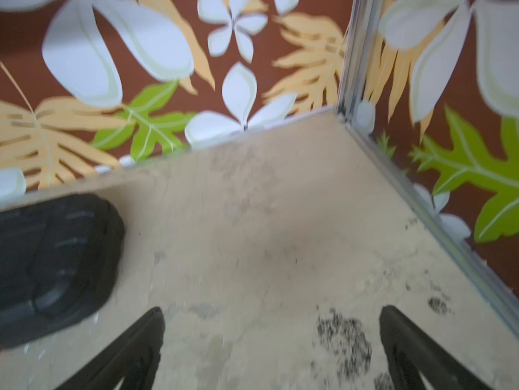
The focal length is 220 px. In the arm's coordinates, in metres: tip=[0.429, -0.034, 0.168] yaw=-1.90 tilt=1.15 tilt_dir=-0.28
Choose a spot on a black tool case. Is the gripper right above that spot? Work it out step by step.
Black tool case: at (42, 252)
Where the gripper would land: (286, 358)
Gap right in the picture ~ -0.254 m
Gap up in the picture ~ 0.078 m
Picture right, in the arm's axes = (cos(yaw), sin(yaw)) = (cos(-1.90), sin(-1.90)) = (-0.323, -0.946)
Picture up, in the arm's axes = (-sin(yaw), cos(yaw)) = (0.946, -0.323)
Move = gap right * picture right + gap up * picture up = -0.254 * (-0.323, -0.946) + 0.078 * (0.946, -0.323) = (0.156, 0.215) m
Goal = tip + move = (0.429, -0.034) + (0.156, 0.215) = (0.585, 0.181) m
Distance to move = sqrt(0.156**2 + 0.215**2) = 0.266 m
Lined up (within 0.02 m)? 0.266 >= 0.02, so no
